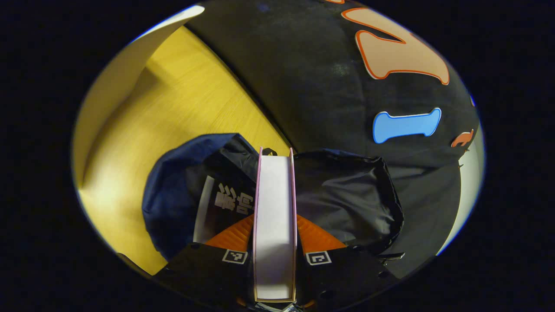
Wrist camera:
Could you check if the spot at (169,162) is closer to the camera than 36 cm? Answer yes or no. yes
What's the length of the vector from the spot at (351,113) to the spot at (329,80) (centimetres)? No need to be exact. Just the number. 13
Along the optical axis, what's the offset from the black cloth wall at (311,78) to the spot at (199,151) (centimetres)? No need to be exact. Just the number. -9
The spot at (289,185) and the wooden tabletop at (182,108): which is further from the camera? wooden tabletop at (182,108)
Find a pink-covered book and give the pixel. (274,191)
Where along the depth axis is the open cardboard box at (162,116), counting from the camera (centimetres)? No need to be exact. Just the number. not in the image
